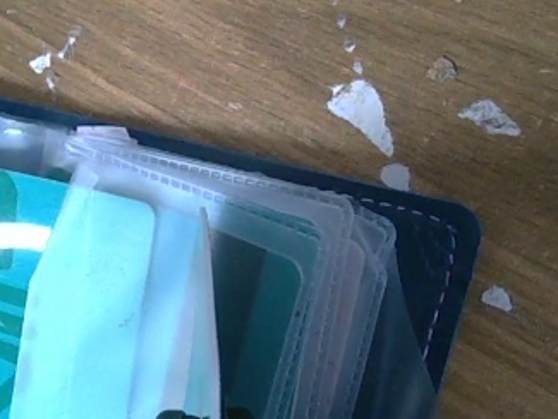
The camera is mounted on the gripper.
The range from the camera to the surface at column 431, row 40 is 10.6 cm.
In this image, the depth of the surface at column 284, row 356 is roughly 9.8 cm.
The straight-line distance between the surface at column 491, row 153 and the surface at column 521, row 114 is 0.7 cm.
